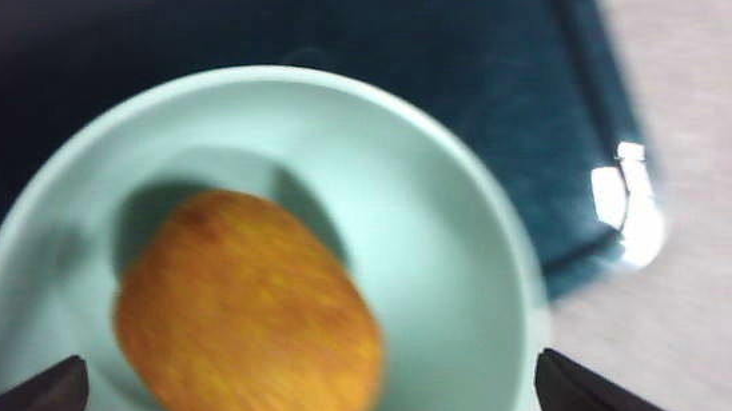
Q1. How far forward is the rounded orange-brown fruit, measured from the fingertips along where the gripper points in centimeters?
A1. about 1.8 centimetres

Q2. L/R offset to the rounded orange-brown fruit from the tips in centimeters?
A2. left: 1.6 centimetres

